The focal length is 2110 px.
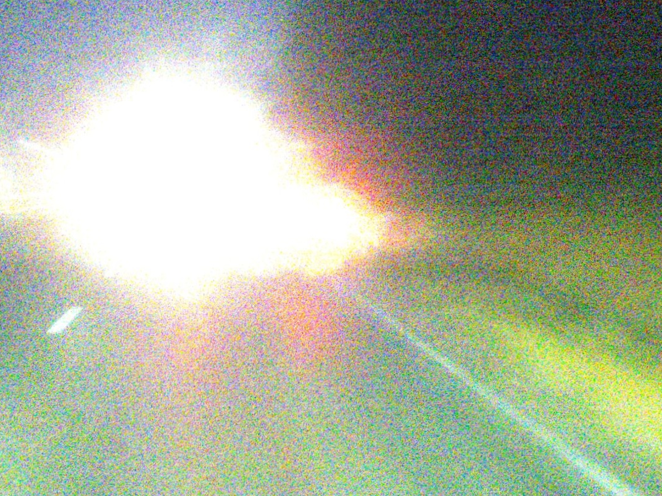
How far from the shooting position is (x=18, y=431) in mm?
12717

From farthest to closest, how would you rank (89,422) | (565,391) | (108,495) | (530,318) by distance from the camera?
(530,318), (565,391), (89,422), (108,495)

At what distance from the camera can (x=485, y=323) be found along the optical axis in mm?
20167

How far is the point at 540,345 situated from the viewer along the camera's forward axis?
53.5 ft

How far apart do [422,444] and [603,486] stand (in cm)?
148

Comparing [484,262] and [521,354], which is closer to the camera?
[521,354]

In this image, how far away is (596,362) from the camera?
1481 cm

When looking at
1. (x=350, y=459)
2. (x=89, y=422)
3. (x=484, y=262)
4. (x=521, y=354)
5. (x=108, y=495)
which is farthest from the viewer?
(x=484, y=262)

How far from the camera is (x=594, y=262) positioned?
82.3ft

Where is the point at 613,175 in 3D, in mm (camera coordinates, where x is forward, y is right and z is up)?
(39524, 5238, 1341)

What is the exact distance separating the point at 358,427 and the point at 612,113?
89.4ft

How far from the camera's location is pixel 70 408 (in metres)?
14.2

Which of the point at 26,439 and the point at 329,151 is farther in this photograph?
the point at 329,151

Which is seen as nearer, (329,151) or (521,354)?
(521,354)

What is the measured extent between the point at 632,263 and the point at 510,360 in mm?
6965

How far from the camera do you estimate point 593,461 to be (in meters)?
11.9

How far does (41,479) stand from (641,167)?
29.7 m

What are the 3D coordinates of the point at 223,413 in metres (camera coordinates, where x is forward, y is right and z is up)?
(13.35, -0.68, -1.04)

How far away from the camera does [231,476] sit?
10802 mm

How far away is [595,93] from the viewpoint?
42.3 metres

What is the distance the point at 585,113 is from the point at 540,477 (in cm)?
3146

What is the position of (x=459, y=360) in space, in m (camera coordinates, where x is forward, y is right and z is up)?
(18.31, 1.11, -0.96)

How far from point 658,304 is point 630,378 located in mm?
7181
